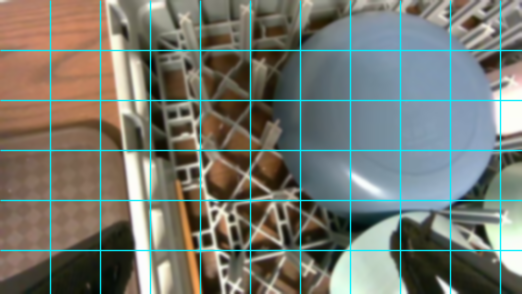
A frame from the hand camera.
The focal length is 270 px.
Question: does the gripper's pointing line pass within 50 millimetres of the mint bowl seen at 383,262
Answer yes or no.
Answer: No.

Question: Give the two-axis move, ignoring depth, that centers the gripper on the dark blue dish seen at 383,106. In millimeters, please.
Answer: Right by 95 millimetres and up by 15 millimetres.

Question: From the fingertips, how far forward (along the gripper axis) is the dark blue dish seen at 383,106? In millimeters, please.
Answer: 125 millimetres.

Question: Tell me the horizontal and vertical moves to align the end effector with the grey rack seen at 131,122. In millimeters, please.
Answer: Left by 96 millimetres and up by 5 millimetres.

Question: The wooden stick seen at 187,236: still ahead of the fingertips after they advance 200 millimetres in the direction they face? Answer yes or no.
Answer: No.

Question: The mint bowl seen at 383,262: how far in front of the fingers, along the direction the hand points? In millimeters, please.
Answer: 61 millimetres.

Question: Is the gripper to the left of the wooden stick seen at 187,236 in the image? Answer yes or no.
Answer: No.

